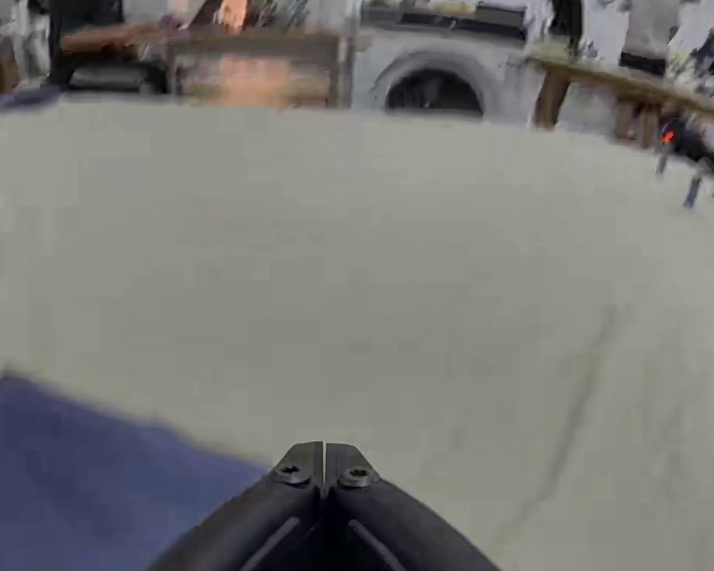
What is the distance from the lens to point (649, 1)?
7.617 feet

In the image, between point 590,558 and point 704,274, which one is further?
point 704,274

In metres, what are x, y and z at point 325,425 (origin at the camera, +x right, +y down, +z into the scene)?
(-0.018, 0.082, 0.247)

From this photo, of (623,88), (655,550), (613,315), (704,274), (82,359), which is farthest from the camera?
(623,88)

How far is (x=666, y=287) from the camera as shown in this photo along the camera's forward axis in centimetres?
39.5

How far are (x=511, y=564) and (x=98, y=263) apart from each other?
39.1cm

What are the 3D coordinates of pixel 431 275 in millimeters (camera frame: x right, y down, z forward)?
(66, -9, 385)

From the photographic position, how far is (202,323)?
0.31 metres

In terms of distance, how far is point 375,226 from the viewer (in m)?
0.46

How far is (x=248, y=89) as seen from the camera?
1.79 m

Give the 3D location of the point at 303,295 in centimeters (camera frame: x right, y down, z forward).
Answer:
(-4.2, 0.8, 34.6)

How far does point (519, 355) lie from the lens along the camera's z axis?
306mm

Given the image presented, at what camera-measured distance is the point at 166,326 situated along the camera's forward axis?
0.986 feet

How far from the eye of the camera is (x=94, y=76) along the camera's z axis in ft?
4.67

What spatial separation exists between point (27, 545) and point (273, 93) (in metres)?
1.89

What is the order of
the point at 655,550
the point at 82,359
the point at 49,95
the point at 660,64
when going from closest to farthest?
the point at 655,550, the point at 82,359, the point at 49,95, the point at 660,64

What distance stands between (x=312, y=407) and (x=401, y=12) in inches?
55.55

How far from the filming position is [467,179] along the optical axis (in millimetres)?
603

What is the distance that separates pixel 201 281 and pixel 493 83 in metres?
1.35

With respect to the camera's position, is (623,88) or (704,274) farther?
(623,88)

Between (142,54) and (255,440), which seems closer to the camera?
(255,440)

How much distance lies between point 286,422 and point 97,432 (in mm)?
114

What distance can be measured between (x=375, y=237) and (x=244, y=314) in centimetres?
17.0
